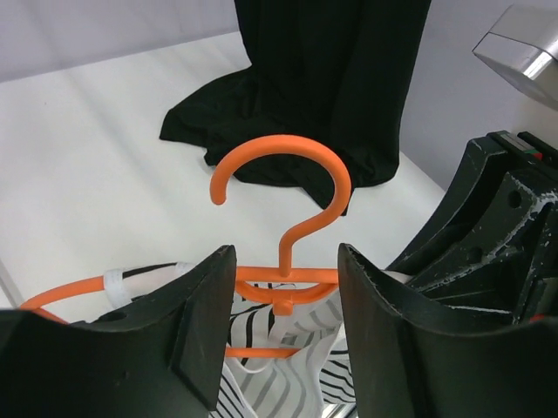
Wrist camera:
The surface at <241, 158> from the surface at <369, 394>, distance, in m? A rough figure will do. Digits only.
0.09

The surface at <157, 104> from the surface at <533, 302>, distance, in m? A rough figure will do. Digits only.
0.62

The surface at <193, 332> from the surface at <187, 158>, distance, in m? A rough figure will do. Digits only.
0.51

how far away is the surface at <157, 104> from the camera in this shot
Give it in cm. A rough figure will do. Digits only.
62

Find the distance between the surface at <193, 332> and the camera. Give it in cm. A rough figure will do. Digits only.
9

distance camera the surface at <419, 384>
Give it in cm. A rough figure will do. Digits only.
6

